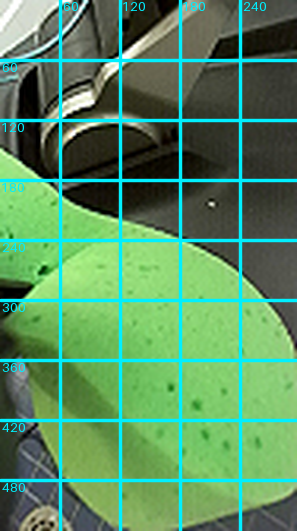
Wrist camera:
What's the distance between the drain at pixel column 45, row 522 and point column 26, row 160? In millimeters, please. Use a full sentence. As the crow flies, the drain at pixel column 45, row 522 to point column 26, row 160 is 649 millimetres.
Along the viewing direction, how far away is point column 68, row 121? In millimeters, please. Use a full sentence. The distance between the lens and point column 68, row 121 is 233 millimetres.
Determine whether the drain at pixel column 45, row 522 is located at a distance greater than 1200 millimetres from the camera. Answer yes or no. no
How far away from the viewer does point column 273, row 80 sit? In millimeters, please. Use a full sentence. Looking through the camera, point column 273, row 80 is about 361 millimetres away.
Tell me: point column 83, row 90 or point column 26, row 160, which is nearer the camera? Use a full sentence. In this photo, of point column 83, row 90 and point column 26, row 160, the one closer to the camera is point column 83, row 90.
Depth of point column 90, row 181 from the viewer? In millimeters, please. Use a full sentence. Point column 90, row 181 appears at a camera distance of 264 millimetres.
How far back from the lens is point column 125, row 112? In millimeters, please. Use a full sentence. The z-distance from the camera to point column 125, row 112 is 232 millimetres.
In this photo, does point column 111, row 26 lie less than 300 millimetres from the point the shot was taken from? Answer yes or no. yes
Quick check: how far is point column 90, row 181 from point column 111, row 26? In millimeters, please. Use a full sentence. A string stretched from point column 90, row 181 to point column 111, row 26 would measure 119 millimetres.
